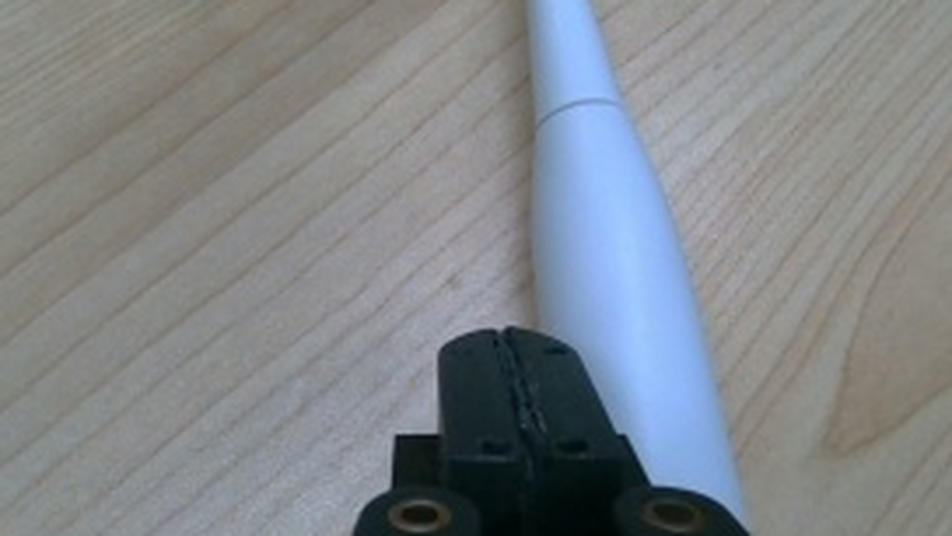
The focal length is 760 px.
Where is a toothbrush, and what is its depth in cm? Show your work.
Location: (614, 285)
Edge pixels: (532, 249), (671, 215)
Size in the image = √((671 − 532)² + (249 − 215)²) = 143 px
Real size ≈ 2.2 cm
Depth = focal length × real size ÷ size in the image = 760 × 2.2 ÷ 143 = 11.7 cm
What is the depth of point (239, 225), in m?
0.138
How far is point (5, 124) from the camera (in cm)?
14.4
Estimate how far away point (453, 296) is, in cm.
13.4
